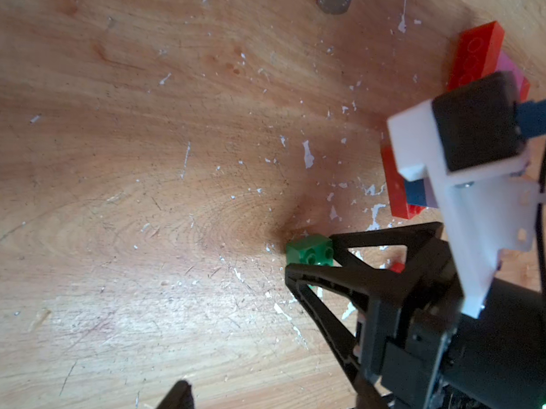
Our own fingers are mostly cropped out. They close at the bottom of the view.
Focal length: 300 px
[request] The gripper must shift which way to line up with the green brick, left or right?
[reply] Looks like right.
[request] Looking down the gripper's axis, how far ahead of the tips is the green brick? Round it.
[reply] That'd be 5 inches.
